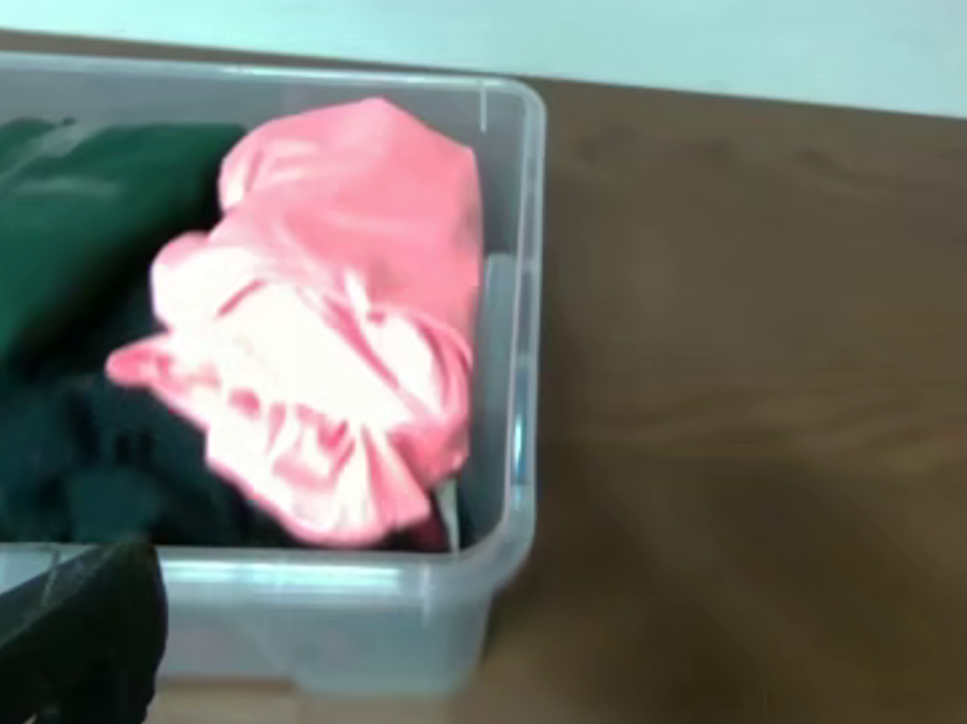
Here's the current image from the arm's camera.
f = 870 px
the pink cloth @ <308, 359> camera distance	30 cm
the pink cloth @ <308, 359> grip opening	12 cm
